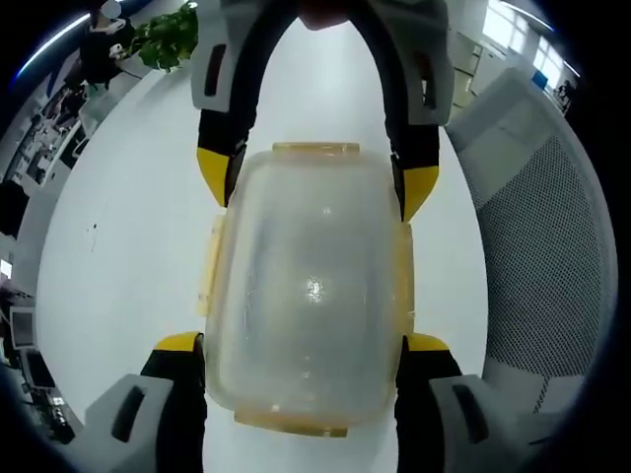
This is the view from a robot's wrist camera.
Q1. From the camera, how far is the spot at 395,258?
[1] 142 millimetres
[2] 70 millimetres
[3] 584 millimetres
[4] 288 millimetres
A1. 1

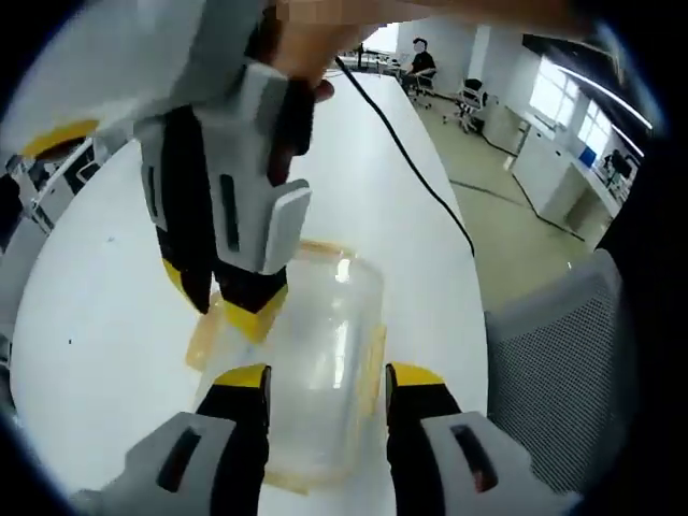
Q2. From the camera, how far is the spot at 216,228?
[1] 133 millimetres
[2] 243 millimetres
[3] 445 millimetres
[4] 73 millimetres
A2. 4

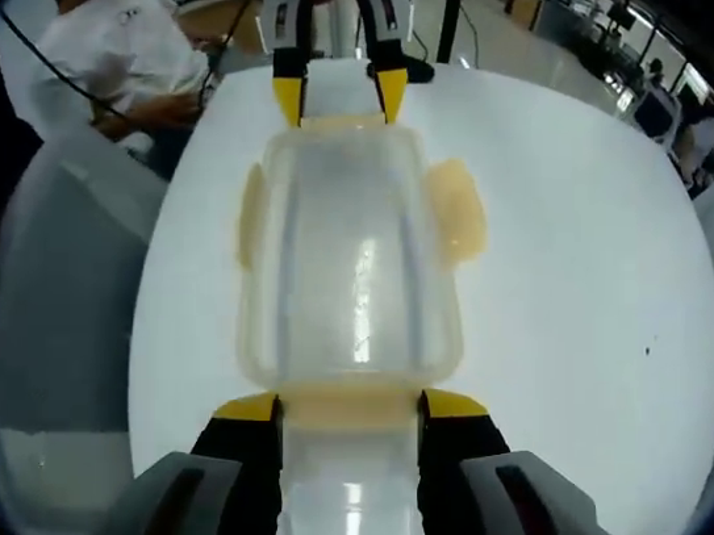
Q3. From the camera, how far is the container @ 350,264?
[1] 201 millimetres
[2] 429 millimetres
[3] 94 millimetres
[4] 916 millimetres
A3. 1

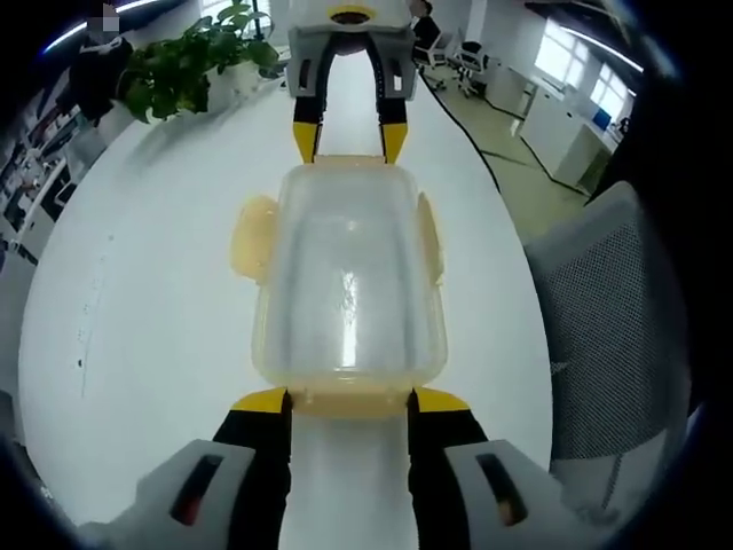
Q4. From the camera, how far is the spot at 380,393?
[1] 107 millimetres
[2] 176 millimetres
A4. 1

